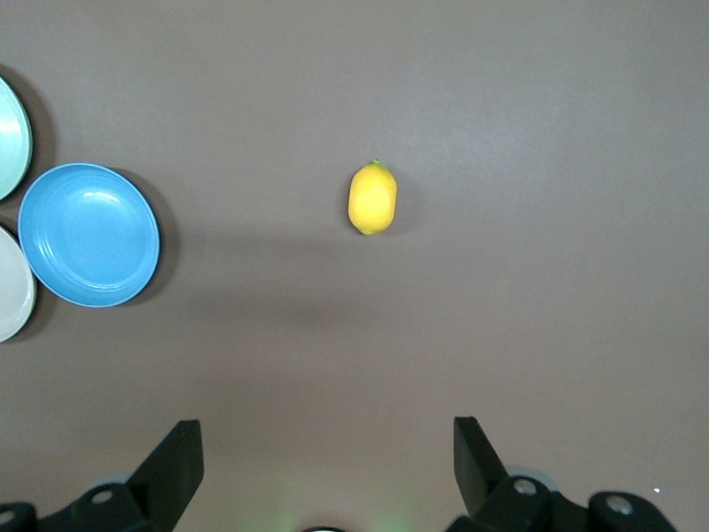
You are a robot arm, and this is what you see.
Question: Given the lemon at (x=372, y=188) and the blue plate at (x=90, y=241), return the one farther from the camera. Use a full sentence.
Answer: Checking the lemon at (x=372, y=188) against the blue plate at (x=90, y=241), the farther from the camera turns out to be the blue plate.

